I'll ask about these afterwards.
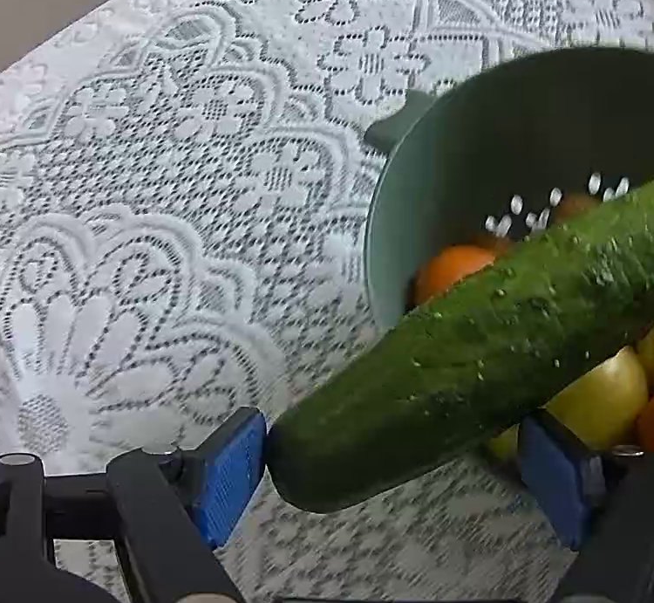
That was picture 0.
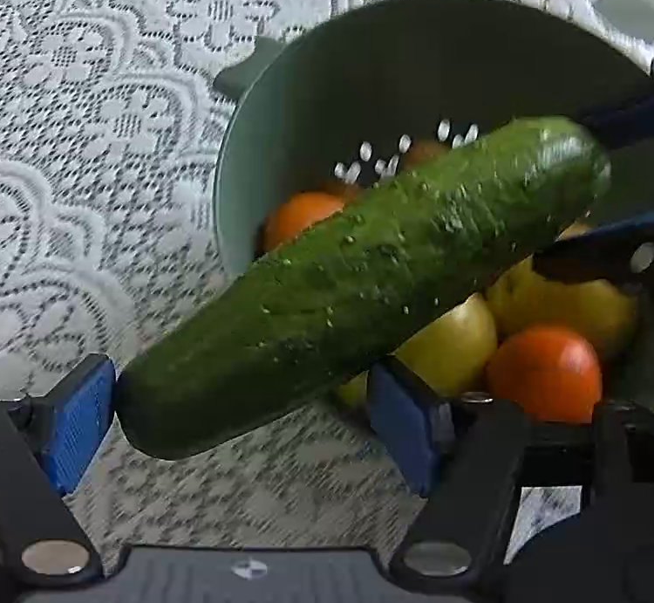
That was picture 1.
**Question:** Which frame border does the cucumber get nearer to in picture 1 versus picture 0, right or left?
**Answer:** Left.

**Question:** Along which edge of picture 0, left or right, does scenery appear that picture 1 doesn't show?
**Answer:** Left.

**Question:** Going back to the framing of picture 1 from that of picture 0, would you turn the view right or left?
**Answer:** Right.

